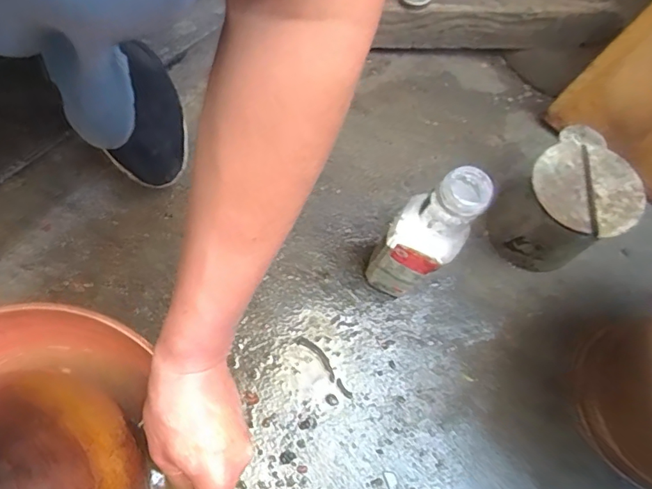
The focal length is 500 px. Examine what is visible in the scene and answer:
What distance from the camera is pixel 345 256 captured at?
0.595 metres

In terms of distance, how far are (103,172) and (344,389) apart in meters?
0.372

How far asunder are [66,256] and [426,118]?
0.480 meters

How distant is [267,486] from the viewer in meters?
0.493

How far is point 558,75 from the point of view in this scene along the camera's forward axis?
73.4 cm

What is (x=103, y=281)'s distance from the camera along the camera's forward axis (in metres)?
0.530

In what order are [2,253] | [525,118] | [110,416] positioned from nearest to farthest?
[110,416] → [2,253] → [525,118]

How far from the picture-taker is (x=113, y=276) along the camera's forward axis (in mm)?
534

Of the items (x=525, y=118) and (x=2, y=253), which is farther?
(x=525, y=118)

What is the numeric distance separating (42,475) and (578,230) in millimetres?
511

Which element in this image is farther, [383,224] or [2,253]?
[383,224]

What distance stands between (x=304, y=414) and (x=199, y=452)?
0.218 meters

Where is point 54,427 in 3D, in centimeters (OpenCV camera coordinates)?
(-16.7, 11.3, 27.9)

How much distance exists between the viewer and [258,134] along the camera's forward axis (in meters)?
0.246

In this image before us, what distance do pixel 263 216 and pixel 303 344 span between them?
0.305 m

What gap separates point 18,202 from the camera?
18.87 inches

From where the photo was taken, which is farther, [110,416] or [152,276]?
[152,276]

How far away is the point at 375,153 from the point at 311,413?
33.2cm

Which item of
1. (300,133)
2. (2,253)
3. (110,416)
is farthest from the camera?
(2,253)

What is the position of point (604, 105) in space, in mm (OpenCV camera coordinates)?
(302, -153, 626)

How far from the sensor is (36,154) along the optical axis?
18.25 inches

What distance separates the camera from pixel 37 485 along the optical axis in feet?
0.768

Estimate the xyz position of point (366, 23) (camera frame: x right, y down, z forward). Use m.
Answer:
(0.016, -0.097, 0.230)
